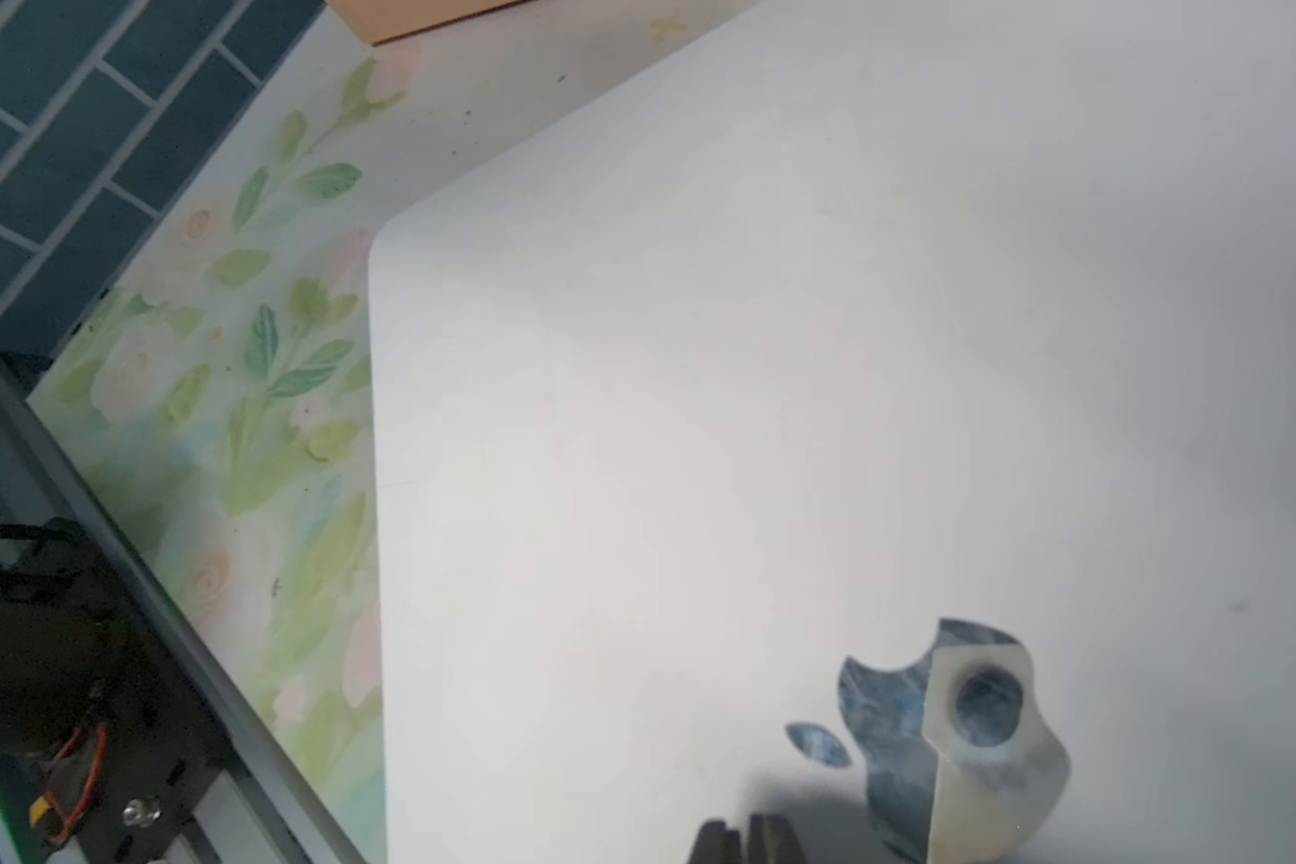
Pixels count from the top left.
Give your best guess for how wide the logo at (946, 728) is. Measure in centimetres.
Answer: 2.7 cm
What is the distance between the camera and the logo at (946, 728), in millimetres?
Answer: 97 mm
